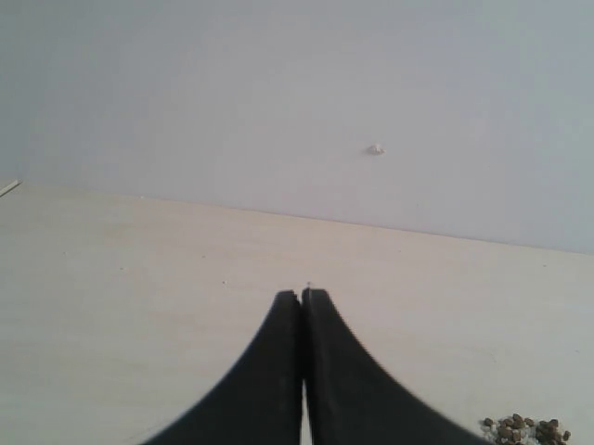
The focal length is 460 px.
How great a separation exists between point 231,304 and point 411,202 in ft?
1.088

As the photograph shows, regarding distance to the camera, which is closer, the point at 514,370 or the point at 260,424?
the point at 260,424

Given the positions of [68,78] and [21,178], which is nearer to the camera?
[68,78]

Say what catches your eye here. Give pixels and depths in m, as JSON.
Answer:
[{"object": "beans", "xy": [526, 431], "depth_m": 0.382}]

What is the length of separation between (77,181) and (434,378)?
53.9cm

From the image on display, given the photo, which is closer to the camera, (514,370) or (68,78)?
(514,370)

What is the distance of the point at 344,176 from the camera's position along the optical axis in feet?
2.161

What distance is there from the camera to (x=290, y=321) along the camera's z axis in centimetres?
9.7

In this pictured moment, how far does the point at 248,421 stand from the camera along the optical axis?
0.210 feet

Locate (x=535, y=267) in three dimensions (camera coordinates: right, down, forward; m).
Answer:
(0.347, 0.095, 0.665)

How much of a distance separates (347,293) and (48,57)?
0.470m

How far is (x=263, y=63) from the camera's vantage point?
1.901 feet

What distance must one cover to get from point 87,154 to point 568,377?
0.636 m

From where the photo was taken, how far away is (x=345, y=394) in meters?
0.071

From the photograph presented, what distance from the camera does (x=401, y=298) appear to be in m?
0.536

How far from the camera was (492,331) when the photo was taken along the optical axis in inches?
19.88

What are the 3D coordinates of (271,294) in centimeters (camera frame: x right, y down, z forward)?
(-2.6, 10.2, 50.4)

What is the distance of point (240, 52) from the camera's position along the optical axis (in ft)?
1.880
